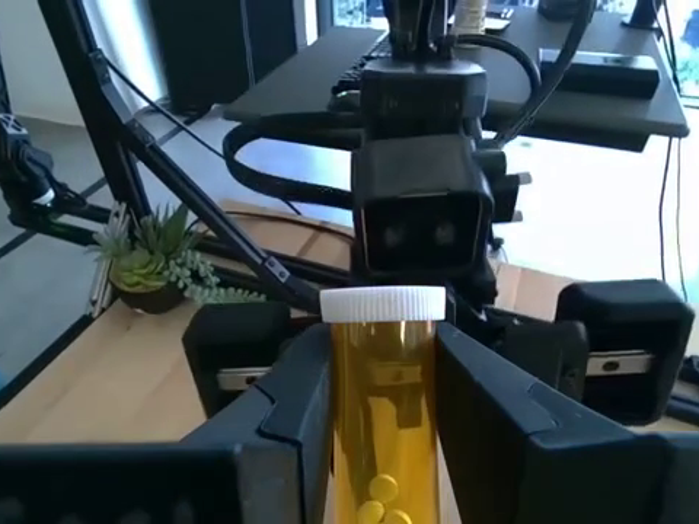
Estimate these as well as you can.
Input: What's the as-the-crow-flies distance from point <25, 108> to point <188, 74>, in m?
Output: 1.10 meters
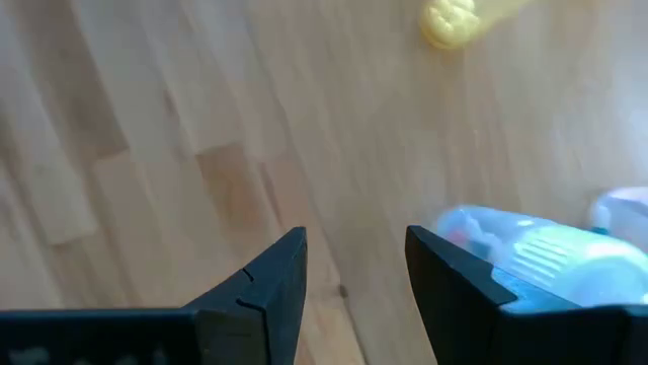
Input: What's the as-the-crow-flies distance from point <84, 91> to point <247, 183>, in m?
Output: 0.14 meters
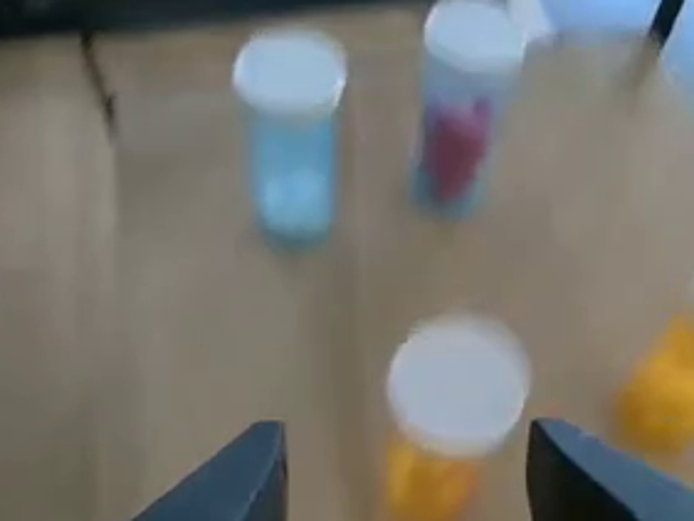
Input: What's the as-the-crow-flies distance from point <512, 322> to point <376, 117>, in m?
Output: 0.08 meters
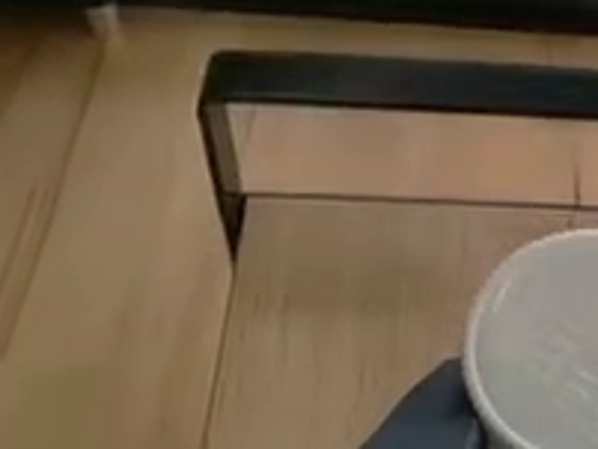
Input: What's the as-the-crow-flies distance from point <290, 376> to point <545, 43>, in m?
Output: 0.29 meters
